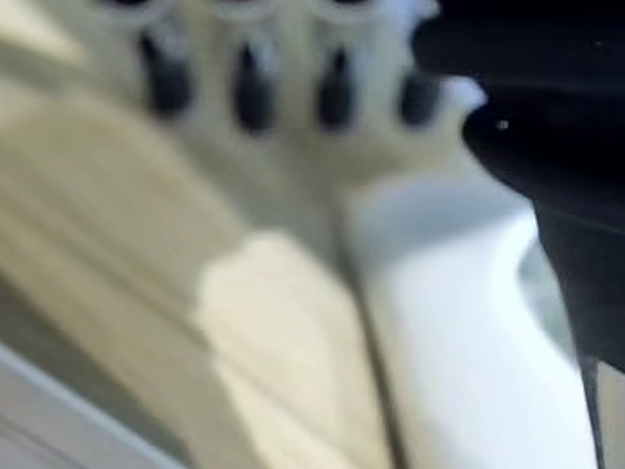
At what distance from the camera does the surface at column 620, row 64 appear? Use a full sentence.
=> The surface at column 620, row 64 appears at a camera distance of 2.4 inches.
What's the range from the camera to the surface at column 499, row 121? Use a full sentence.
=> The camera is separated from the surface at column 499, row 121 by 3.4 inches.
The surface at column 467, row 134 closer than 2 inches to the lens?
=> no
Calculate the distance from the surface at column 467, row 134 to the surface at column 424, row 64. Use a full sentence.
=> Between the surface at column 467, row 134 and the surface at column 424, row 64, the distance is 0.6 inches.
how far is the surface at column 161, row 69 from the surface at column 620, row 64 in real life
Use a full sentence.
=> As the crow flies, the surface at column 620, row 64 to the surface at column 161, row 69 is 4.3 inches.
How far does the surface at column 499, row 121 sit from the surface at column 579, row 94? Use a full sentence.
=> The distance of the surface at column 579, row 94 from the surface at column 499, row 121 is about 0.6 inches.
Can you tell if the surface at column 579, row 94 is more than 1.5 inches away from the camera?
=> yes
